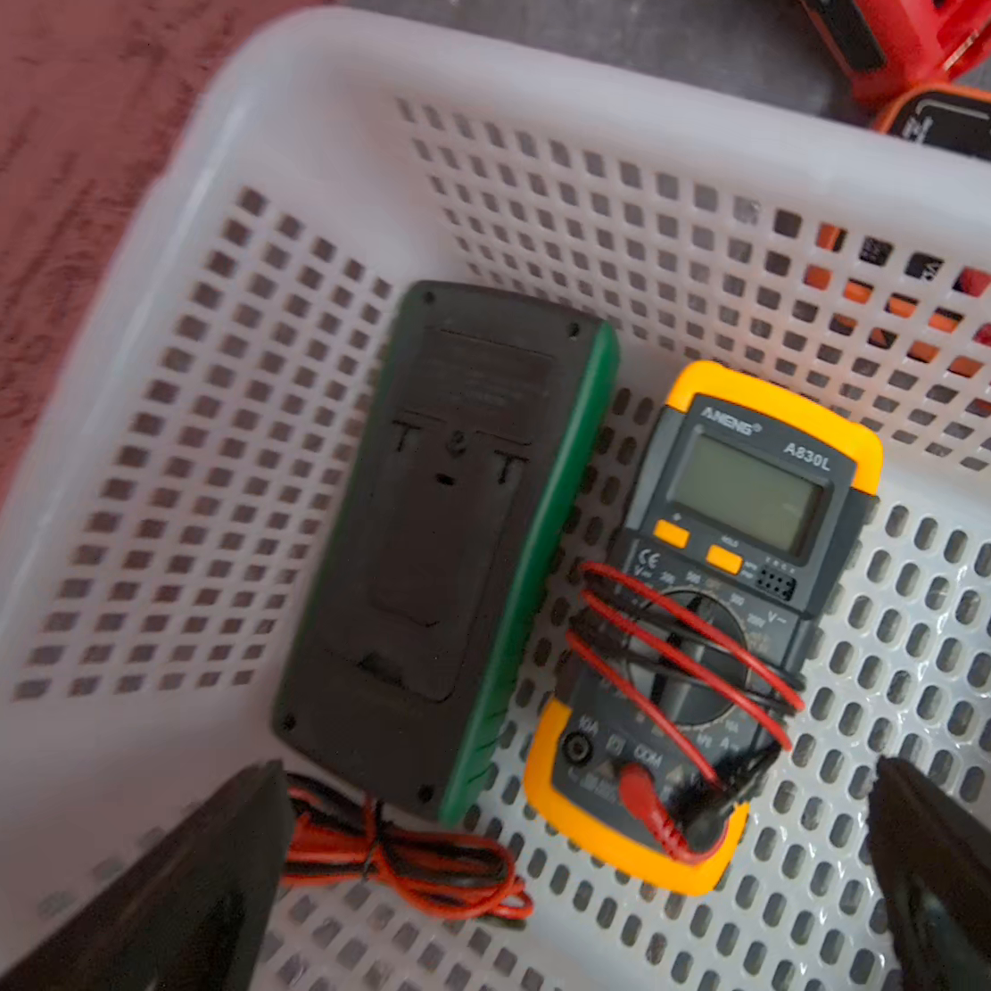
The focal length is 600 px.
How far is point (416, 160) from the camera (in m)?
0.188
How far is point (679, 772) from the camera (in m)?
0.171
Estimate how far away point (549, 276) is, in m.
0.206
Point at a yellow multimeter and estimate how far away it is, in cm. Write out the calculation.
Location: (755, 491)
Endpoints: (598, 586), (798, 670)
Apparent span = √((798 − 598)² + (670 − 586)²) = 217 px
Real span ≈ 6.1 cm
Distance from the camera = focal length × real span / apparent span = 600 × 6.1 / 217 = 16.9 cm
